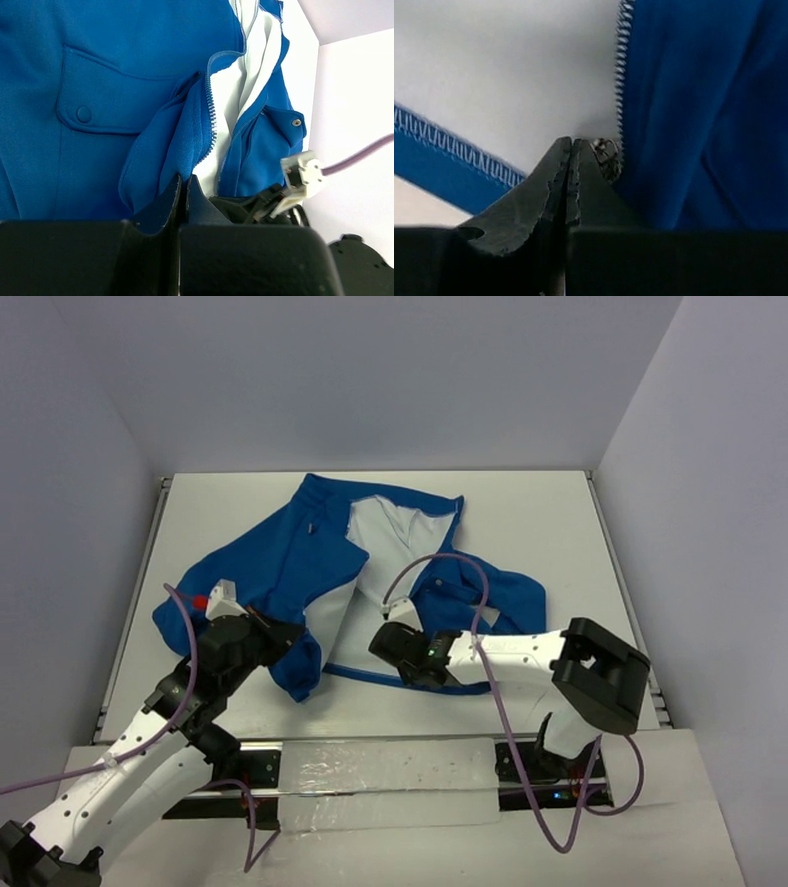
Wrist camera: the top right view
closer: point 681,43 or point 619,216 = Point 619,216.
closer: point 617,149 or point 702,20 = Point 702,20.
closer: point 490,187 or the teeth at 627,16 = The teeth at 627,16.
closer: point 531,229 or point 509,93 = Point 531,229.
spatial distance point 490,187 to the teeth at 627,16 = 7.5 cm.
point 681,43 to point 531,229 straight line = 7.8 cm.
